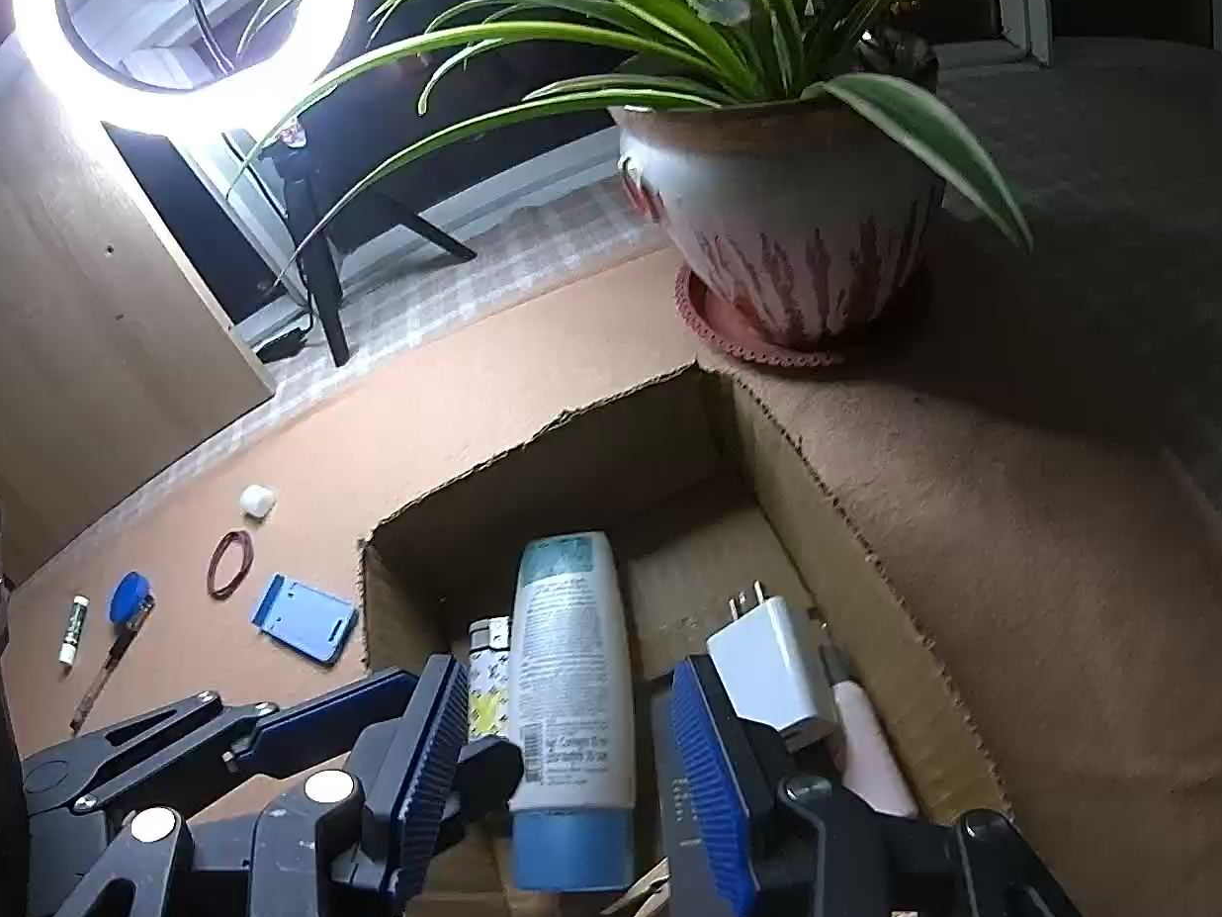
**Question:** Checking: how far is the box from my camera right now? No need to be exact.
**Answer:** 27cm

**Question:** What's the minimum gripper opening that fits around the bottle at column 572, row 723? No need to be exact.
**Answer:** 4cm

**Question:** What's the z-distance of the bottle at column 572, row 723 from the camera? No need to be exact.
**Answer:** 21cm

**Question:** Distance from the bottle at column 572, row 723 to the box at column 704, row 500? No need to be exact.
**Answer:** 12cm

